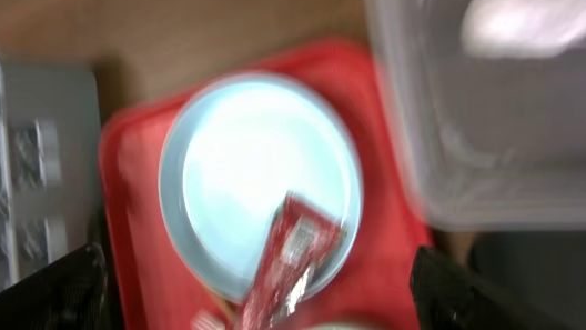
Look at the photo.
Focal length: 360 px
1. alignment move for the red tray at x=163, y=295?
left 3.8 inches, down 9.1 inches
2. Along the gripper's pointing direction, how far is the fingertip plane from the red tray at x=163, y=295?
approx. 7.3 inches
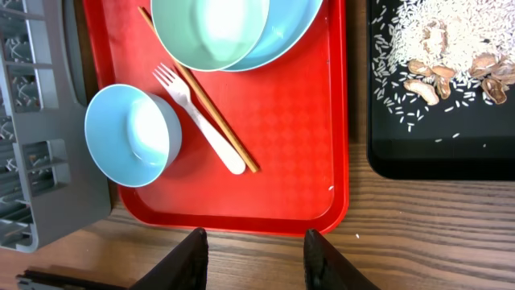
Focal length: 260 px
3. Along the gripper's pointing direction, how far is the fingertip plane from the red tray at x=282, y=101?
approx. 8.2 inches
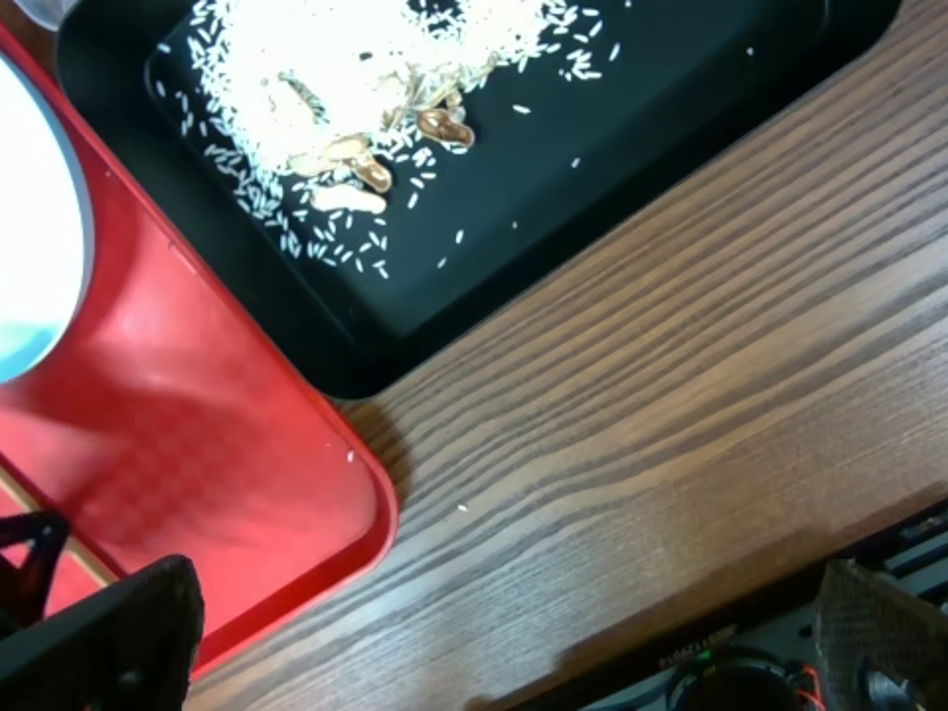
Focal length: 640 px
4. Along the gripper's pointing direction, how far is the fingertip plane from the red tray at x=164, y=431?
approx. 8.6 inches
